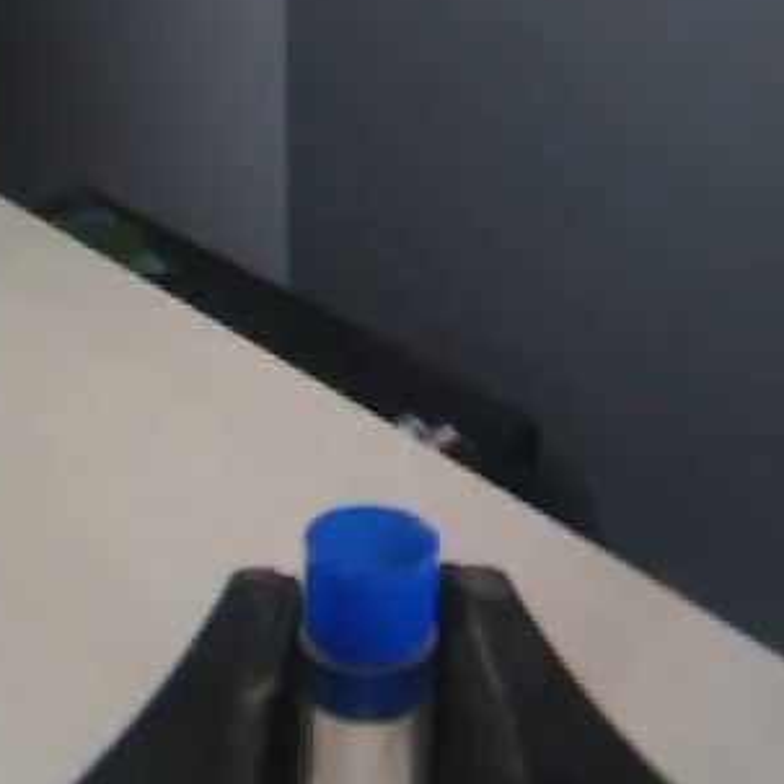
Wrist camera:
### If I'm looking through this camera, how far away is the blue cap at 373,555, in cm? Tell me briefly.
10.8 cm, roughly.

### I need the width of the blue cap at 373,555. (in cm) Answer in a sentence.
It measures about 1.1 cm.

